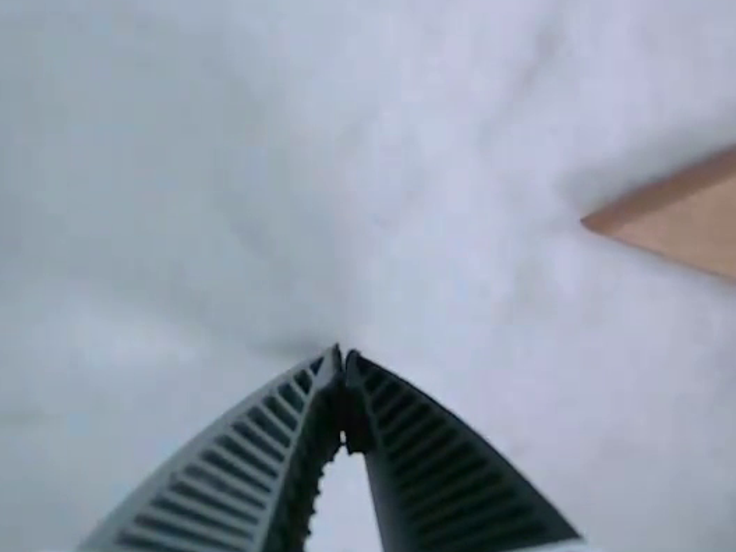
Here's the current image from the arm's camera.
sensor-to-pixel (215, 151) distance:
11.0 cm
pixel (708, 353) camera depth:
12.4 cm
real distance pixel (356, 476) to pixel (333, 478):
0.5 cm
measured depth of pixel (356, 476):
13.9 cm
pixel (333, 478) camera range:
14.0 cm
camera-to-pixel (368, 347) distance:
12.5 cm
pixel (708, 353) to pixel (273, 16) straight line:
10.3 cm
